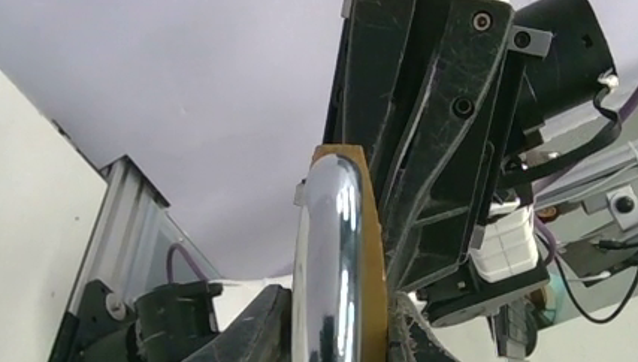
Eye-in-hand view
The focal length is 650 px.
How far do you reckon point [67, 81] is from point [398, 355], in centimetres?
75.8cm
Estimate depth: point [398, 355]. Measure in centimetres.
9.7cm
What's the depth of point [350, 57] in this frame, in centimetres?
23.0cm
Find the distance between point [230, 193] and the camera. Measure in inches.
35.2in
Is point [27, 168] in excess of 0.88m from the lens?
no
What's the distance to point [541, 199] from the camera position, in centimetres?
86.3cm
